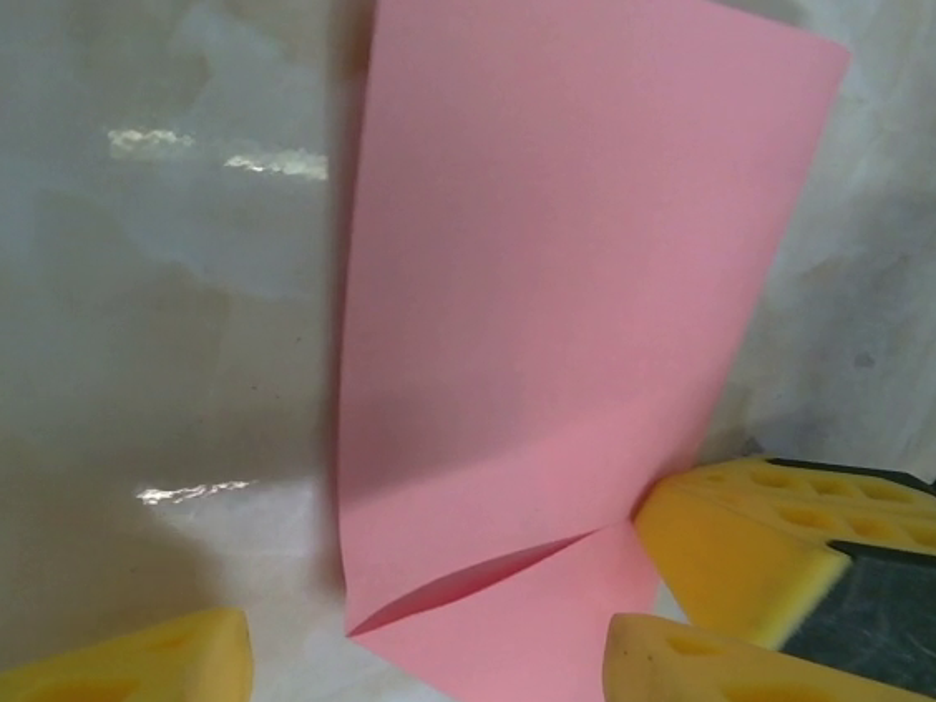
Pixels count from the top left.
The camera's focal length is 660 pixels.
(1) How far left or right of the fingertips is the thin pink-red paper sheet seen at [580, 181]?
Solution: Right by 24 mm
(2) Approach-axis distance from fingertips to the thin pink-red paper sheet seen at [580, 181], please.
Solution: 42 mm
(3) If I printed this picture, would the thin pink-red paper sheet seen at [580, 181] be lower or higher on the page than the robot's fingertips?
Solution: Higher
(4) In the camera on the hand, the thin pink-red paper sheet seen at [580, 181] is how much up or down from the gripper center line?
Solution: Up by 58 mm
